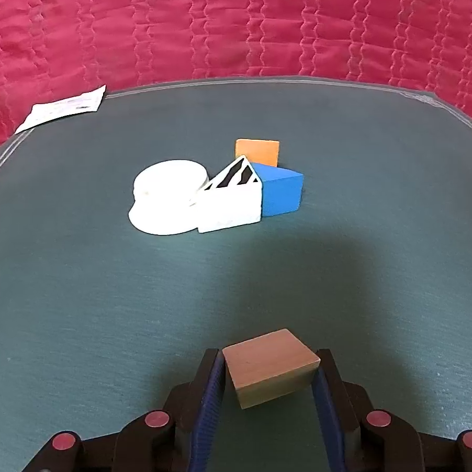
Edge to edge, how wide is the wood cube?
0.030 metres or so.
Out of the wood cube and the green table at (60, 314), which one is the farther away?
That's the green table.
